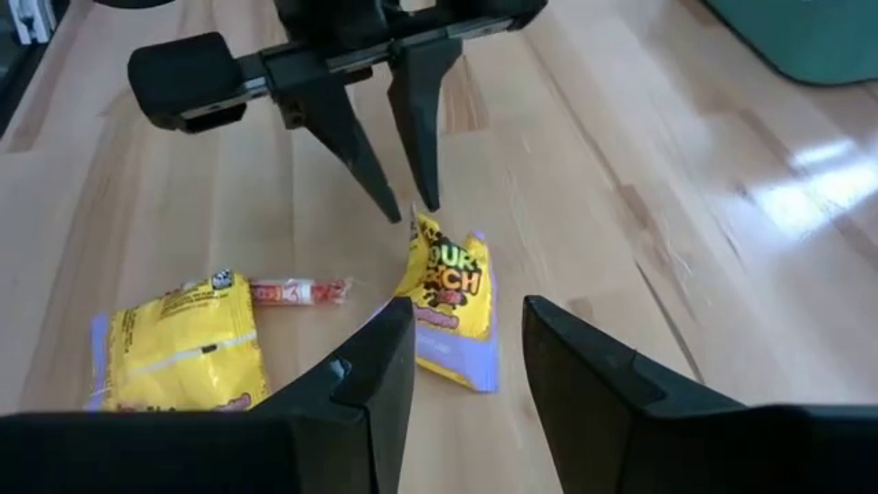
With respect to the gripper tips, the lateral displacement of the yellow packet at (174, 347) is 0.122 m left.
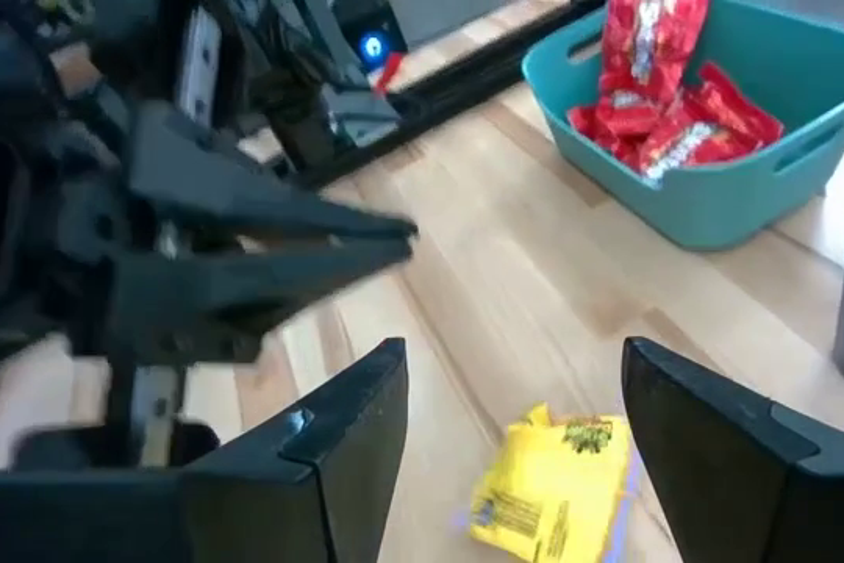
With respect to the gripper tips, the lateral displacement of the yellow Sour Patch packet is 0.021 m right.
